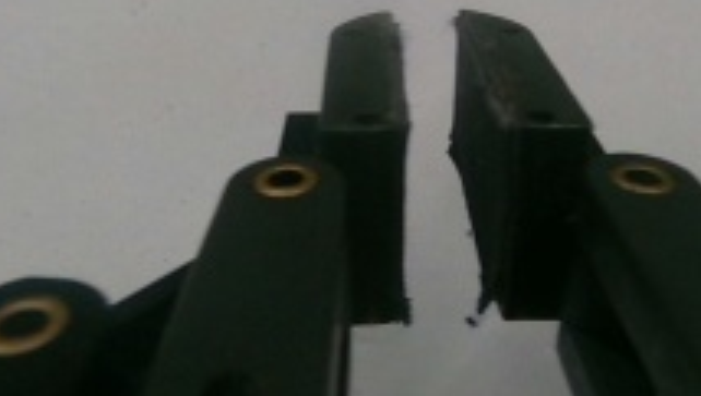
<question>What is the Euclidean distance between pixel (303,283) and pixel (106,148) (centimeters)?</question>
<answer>I'd say 13.2 centimeters.</answer>
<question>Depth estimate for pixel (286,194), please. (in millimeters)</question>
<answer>75 millimeters.</answer>
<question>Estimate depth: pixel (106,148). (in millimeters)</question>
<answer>I'd say 181 millimeters.</answer>
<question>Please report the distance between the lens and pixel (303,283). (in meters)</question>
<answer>Maybe 0.063 meters.</answer>
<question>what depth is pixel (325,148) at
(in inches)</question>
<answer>Pixel (325,148) sits about 3.3 inches away.</answer>
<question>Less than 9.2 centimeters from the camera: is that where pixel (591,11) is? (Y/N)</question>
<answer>N</answer>
